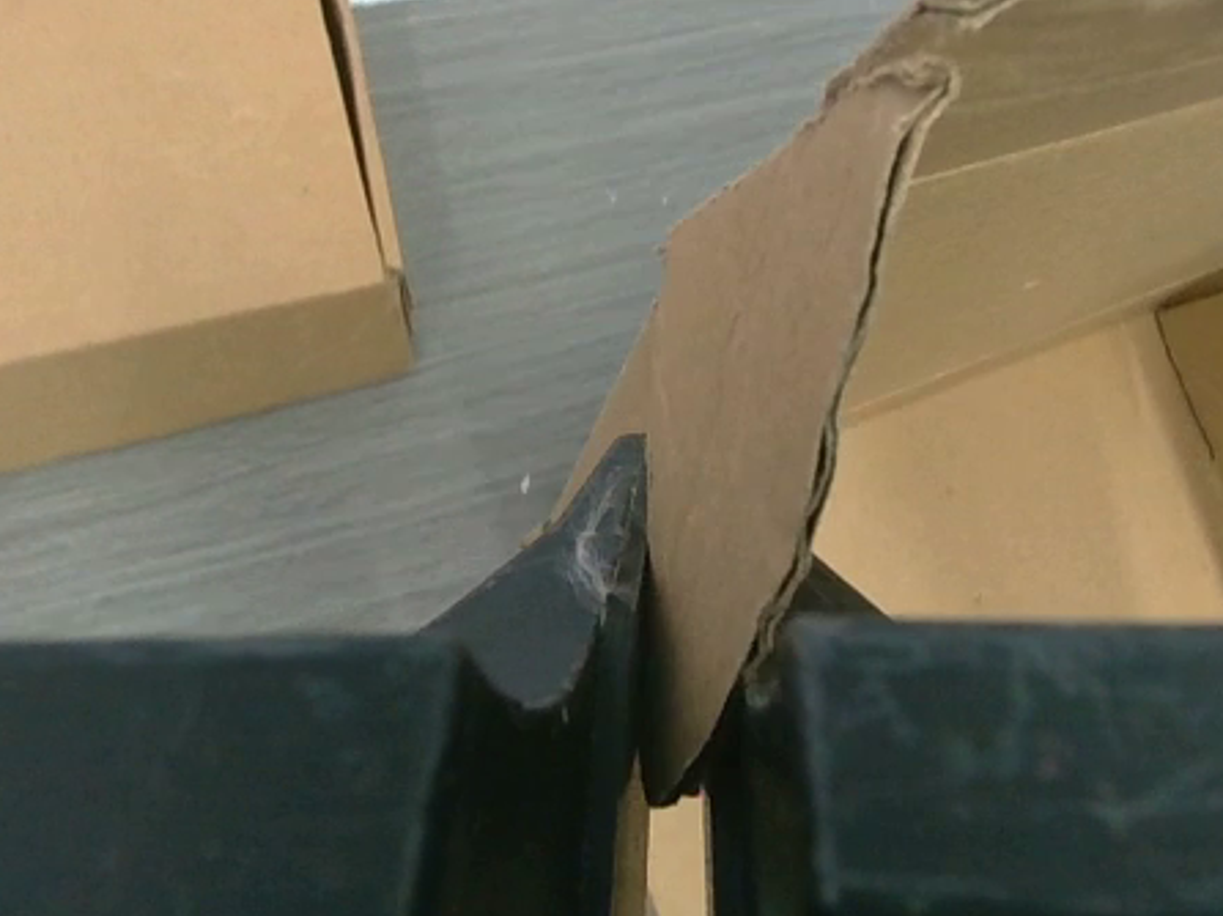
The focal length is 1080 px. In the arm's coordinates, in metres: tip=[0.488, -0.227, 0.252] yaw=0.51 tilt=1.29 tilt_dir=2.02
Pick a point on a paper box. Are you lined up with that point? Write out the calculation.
Paper box: pixel (100, 226)
Where the gripper would land if it went straight down: (668, 456)
Error right in the picture ~ -0.143 m
Error up in the picture ~ 0.113 m
Picture right, in the arm's axes = (cos(yaw), sin(yaw)) = (cos(0.51), sin(0.51)) = (0.873, 0.488)
Picture up, in the arm's axes = (-sin(yaw), cos(yaw)) = (-0.488, 0.873)
Move = error right * picture right + error up * picture up = -0.143 * (0.873, 0.488) + 0.113 * (-0.488, 0.873) = (-0.180, 0.029) m
Goal = tip + move = (0.488, -0.227) + (-0.180, 0.029) = (0.308, -0.198) m
Distance to move = sqrt((-0.180)**2 + 0.029**2) = 0.182 m
Lined up (within 0.02 m)? 0.182 >= 0.02, so no
